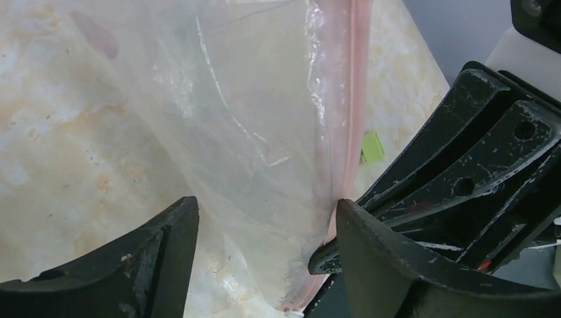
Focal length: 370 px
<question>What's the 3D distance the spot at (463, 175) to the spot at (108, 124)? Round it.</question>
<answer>Just about 25cm.</answer>
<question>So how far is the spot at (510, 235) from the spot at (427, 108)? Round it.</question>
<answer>Roughly 41cm.</answer>
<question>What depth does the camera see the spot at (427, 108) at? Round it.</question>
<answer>That's 56cm.</answer>
